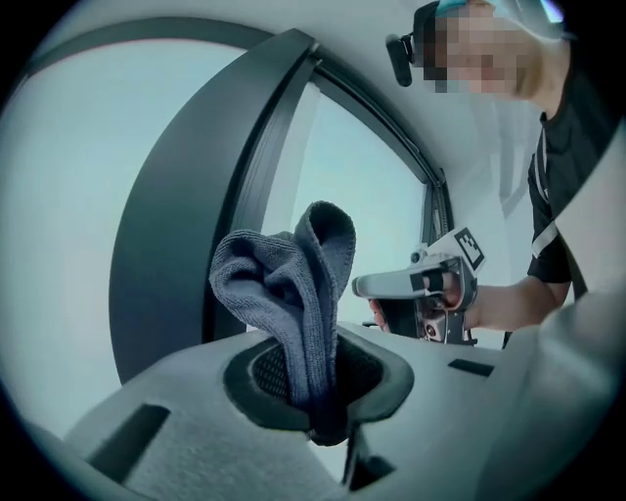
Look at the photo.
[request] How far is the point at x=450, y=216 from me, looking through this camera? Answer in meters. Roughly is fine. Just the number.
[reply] 0.57
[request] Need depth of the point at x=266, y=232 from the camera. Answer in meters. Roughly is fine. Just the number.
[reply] 0.30
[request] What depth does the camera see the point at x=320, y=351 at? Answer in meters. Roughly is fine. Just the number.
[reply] 0.08
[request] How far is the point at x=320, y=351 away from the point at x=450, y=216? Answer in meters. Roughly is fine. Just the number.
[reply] 0.86
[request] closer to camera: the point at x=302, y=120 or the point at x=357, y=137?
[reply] point at x=302, y=120
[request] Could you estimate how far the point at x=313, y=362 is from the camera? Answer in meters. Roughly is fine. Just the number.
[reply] 0.07
